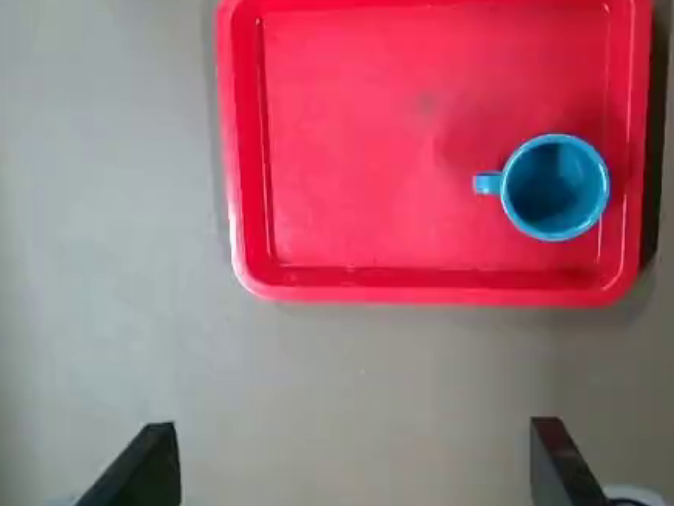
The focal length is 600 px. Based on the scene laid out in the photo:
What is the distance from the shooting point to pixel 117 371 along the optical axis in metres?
0.607

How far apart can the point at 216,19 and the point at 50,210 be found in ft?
0.815

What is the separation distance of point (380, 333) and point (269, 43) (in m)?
0.269

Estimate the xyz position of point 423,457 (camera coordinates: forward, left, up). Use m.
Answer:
(0.561, -0.081, -0.189)

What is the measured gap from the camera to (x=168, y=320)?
0.582 m

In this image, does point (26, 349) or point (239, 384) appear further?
point (26, 349)

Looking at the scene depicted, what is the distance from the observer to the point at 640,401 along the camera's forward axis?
0.505 metres

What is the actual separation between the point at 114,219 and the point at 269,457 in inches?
10.56

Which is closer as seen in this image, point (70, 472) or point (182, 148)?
point (182, 148)

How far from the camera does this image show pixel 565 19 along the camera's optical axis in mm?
443

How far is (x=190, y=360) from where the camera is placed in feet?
1.928

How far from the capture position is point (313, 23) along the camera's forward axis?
0.484m

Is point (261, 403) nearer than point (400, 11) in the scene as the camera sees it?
No

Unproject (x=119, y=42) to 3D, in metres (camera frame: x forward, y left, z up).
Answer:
(0.527, 0.189, 0.184)

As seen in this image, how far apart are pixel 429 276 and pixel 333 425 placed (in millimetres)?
176

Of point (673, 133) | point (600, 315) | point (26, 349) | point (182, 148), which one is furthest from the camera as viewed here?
point (26, 349)

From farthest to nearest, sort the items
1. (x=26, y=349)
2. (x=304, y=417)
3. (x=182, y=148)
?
(x=26, y=349), (x=304, y=417), (x=182, y=148)

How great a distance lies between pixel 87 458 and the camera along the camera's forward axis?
0.640 meters

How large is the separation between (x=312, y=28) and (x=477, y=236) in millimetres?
221

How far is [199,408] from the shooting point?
598mm

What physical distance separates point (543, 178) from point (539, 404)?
0.204m

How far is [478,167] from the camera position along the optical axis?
486 millimetres

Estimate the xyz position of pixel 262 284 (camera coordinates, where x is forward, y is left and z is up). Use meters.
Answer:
(0.523, 0.062, -0.026)
